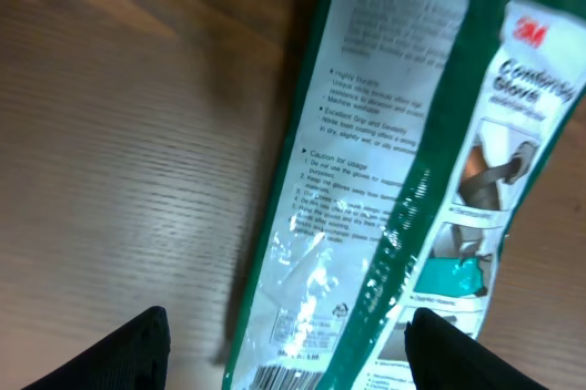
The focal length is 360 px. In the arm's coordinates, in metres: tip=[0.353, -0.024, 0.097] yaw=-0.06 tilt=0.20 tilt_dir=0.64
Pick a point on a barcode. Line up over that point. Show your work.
Barcode: at (276, 377)
Where the gripper would land: (258, 219)
Error right in the image ≈ 0.009 m
Error up in the image ≈ -0.092 m
Image right, in the arm's axes = (cos(yaw), sin(yaw)) = (cos(-0.06), sin(-0.06)) = (0.998, -0.060)
Image up, in the arm's axes = (-sin(yaw), cos(yaw)) = (0.060, 0.998)
Move = error right · image right + error up · image up = 0.009 · (0.998, -0.060) + (-0.092) · (0.060, 0.998) = (0.003, -0.092) m
New position = tip + move = (0.353, -0.024) + (0.003, -0.092) = (0.356, -0.116) m
Length of the move = √(0.003² + (-0.092)²) = 0.092 m
Lined up before moving (within 0.02 m)? 0.092 ≥ 0.02, so no
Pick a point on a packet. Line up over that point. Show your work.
Packet: at (444, 82)
Where the gripper would land: (258, 219)
Error right in the image ≈ 0.074 m
Error up in the image ≈ 0.062 m
Image right, in the arm's axes = (cos(yaw), sin(yaw)) = (cos(-0.06), sin(-0.06)) = (0.998, -0.060)
Image up, in the arm's axes = (-sin(yaw), cos(yaw)) = (0.060, 0.998)
Move = error right · image right + error up · image up = 0.074 · (0.998, -0.060) + 0.062 · (0.060, 0.998) = (0.078, 0.057) m
New position = tip + move = (0.353, -0.024) + (0.078, 0.057) = (0.431, 0.033) m
Length of the move = √(0.078² + 0.057²) = 0.097 m
Lined up before moving (within 0.02 m)? 0.097 ≥ 0.02, so no
